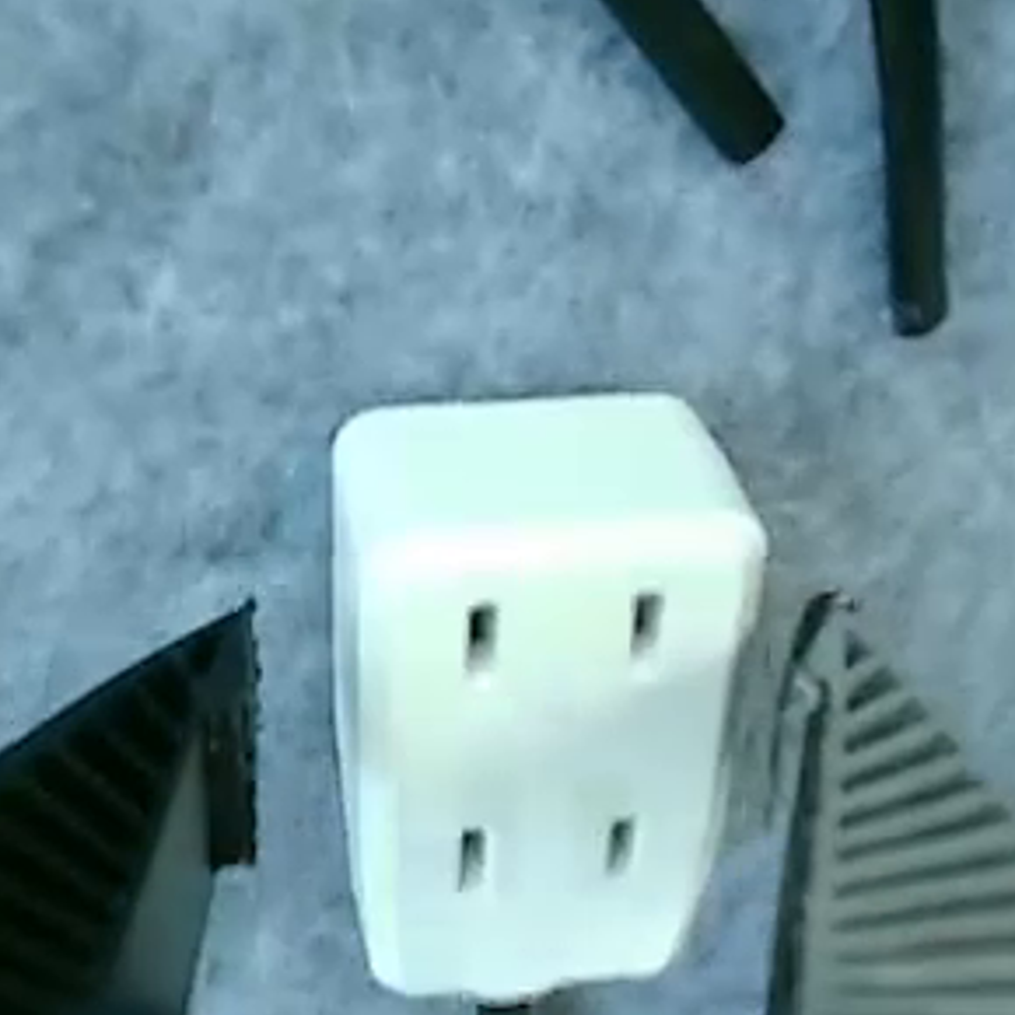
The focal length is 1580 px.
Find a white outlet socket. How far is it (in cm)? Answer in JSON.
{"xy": [533, 743], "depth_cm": 11.8}
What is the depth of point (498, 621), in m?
0.112
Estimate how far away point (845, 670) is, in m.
0.116
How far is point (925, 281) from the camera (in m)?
0.121
